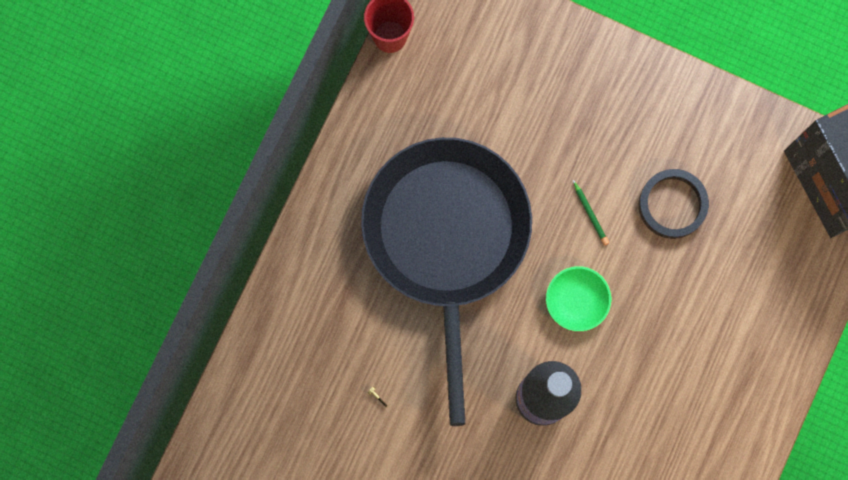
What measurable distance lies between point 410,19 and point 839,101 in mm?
1187

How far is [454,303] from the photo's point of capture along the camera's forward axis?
98.12 inches

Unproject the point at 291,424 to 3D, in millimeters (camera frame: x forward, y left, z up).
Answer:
(2510, 186, -259)

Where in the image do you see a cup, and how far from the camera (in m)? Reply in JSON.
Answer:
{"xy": [389, 23], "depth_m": 2.593}

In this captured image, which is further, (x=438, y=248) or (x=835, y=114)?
(x=438, y=248)

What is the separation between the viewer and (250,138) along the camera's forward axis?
3.37m

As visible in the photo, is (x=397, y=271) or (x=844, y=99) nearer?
(x=397, y=271)

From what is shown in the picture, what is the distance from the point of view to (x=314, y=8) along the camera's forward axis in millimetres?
3405

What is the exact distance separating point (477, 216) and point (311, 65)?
32.0 centimetres

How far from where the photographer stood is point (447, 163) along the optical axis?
256.3 cm

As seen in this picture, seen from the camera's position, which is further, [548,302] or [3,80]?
[3,80]

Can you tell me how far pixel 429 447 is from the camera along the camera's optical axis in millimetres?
2507

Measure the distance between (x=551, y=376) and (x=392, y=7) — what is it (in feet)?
2.05

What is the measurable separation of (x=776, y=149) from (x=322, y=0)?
44.72 inches

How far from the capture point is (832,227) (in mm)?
2519

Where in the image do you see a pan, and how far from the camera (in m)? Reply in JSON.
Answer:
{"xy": [447, 232], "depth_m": 2.548}

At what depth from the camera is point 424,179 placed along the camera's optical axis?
2559mm

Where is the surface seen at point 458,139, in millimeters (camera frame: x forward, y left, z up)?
(2526, -49, 142)

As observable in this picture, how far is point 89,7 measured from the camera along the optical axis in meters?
3.40
